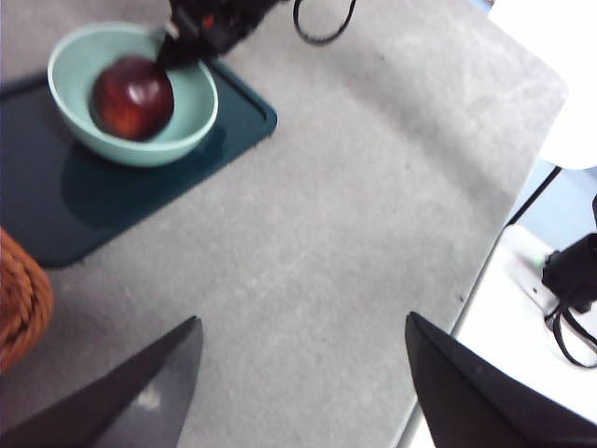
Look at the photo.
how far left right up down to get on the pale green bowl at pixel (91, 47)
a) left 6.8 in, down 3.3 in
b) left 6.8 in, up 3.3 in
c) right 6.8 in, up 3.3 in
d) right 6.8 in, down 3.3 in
b) left 6.8 in, up 3.3 in
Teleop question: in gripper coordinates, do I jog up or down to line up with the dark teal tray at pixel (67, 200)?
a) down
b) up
a) down
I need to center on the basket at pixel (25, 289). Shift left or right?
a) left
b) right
a) left
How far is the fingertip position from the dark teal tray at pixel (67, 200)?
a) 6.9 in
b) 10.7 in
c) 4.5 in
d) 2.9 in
b) 10.7 in
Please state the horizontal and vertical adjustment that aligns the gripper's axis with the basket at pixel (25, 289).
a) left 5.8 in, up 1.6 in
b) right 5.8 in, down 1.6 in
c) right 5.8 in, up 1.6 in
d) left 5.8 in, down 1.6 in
d) left 5.8 in, down 1.6 in
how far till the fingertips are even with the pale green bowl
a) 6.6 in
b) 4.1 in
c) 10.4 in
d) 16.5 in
c) 10.4 in
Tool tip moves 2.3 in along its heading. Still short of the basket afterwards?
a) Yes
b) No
a) Yes
